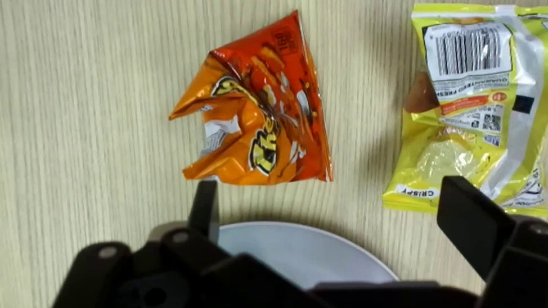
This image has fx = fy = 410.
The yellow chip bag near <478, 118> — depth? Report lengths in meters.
About 0.258 m
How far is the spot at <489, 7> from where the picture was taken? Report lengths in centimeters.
About 24.3 cm
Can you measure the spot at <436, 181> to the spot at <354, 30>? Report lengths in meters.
About 0.116 m
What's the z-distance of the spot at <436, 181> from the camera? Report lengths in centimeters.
About 27.4 cm
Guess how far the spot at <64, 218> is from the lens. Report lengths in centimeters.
About 30.7 cm
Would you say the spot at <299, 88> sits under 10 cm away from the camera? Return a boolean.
False
